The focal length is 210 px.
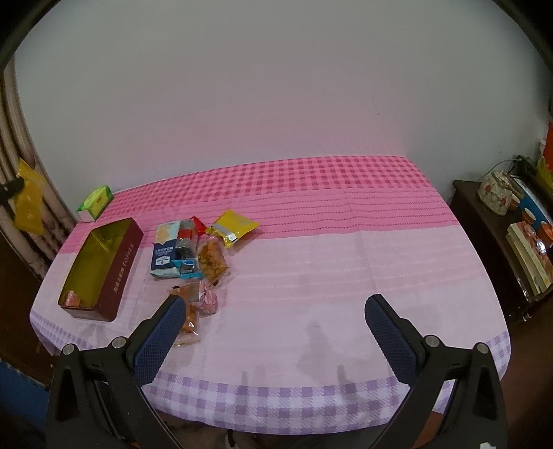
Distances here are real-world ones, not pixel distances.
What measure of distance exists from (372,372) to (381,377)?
0.56 inches

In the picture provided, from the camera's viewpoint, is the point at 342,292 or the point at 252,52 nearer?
the point at 342,292

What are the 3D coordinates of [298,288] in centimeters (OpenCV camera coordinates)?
(3.3, 7.8, 29.7)

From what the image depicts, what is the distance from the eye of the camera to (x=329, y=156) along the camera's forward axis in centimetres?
55.9

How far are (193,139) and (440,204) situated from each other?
2.161ft

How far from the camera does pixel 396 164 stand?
0.50 metres

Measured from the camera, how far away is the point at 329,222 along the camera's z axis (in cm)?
38.0

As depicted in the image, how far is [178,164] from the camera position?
0.59m

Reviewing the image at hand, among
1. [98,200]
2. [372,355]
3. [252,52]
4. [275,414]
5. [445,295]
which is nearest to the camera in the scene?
[275,414]

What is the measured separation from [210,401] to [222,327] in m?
0.11

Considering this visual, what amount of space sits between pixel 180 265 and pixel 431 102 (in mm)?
739

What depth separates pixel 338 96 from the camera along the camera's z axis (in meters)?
0.44

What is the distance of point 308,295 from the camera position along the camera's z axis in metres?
0.29

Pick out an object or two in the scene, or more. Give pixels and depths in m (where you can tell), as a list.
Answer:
- yellow packet (233, 226): 0.375 m
- pink checked tablecloth (346, 259): 0.319 m
- tin (119, 266): 0.334 m
- dark side cabinet (488, 233)
- green tissue box (97, 200): 0.546 m

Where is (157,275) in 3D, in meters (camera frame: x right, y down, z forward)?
(-0.210, 0.072, 0.332)

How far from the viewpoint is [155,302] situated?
1.008ft

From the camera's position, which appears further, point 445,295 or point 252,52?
point 252,52

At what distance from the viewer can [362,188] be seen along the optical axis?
1.444 ft
